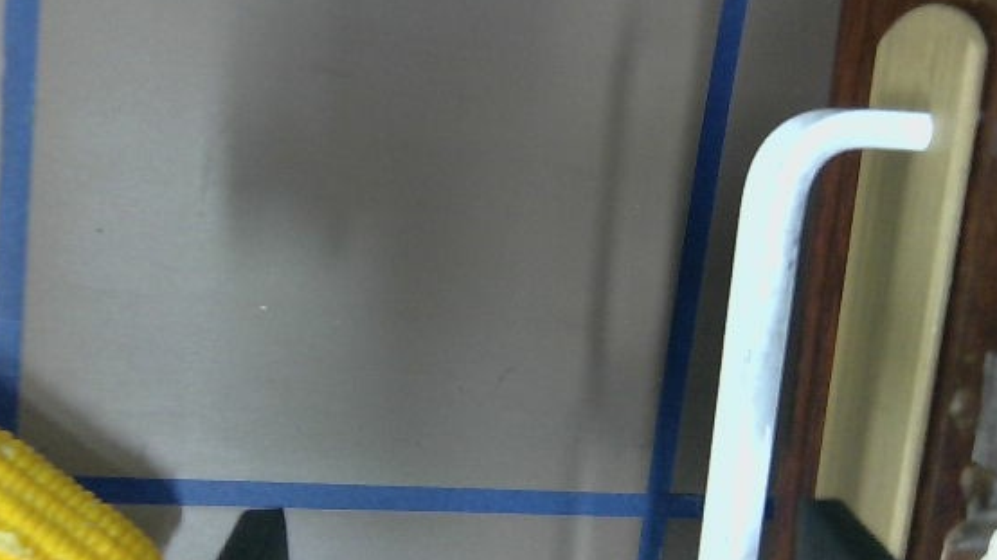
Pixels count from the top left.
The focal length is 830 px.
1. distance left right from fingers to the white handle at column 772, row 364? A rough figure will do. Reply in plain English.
Relative to the jaws, the side-to-side position of the white handle at column 772, row 364 is 49 millimeters to the right.
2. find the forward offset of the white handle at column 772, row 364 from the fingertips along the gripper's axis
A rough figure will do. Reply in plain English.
The white handle at column 772, row 364 lies ahead of the gripper tips, along the gripper axis, by 14 millimeters.
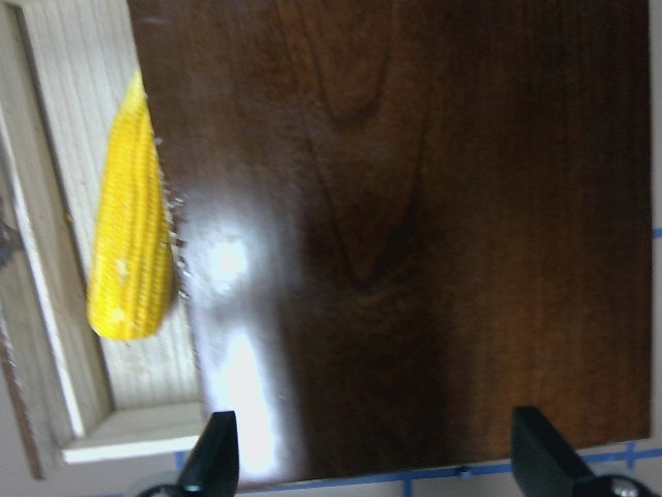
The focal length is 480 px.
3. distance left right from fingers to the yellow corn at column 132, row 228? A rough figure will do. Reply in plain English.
Relative to the jaws, the side-to-side position of the yellow corn at column 132, row 228 is 142 millimeters to the left.
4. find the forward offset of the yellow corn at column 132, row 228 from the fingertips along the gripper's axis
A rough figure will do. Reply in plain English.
The yellow corn at column 132, row 228 lies ahead of the gripper tips, along the gripper axis, by 152 millimeters.
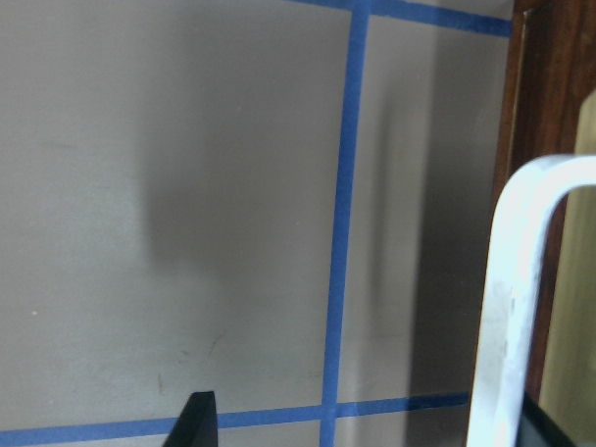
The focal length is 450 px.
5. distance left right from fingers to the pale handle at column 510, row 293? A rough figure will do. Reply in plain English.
Relative to the jaws, the side-to-side position of the pale handle at column 510, row 293 is 44 millimeters to the right.
